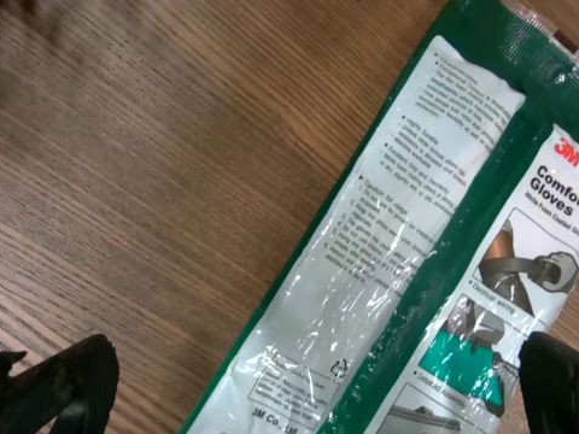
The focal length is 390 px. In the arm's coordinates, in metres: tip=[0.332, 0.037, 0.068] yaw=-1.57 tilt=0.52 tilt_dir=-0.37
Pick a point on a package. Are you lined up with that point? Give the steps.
Package: pixel (471, 209)
Going straight down, the gripper lands at: (286, 305)
Offset right in the picture ≈ 0.084 m
Offset up in the picture ≈ 0.041 m
Picture right, in the arm's axes = (cos(yaw), sin(yaw)) = (cos(-1.57), sin(-1.57)) = (0.001, -1.000)
Picture up, in the arm's axes = (-sin(yaw), cos(yaw)) = (1.000, 0.001)
Move = offset right · picture right + offset up · picture up = 0.084 · (0.001, -1.000) + 0.041 · (1.000, 0.001) = (0.041, -0.084) m
Target = tip + move = (0.332, 0.037) + (0.041, -0.084) = (0.373, -0.047) m
Distance to move = √(0.041² + (-0.084)²) = 0.093 m
Lined up (within 0.02 m)? 0.093 ≥ 0.02, so no
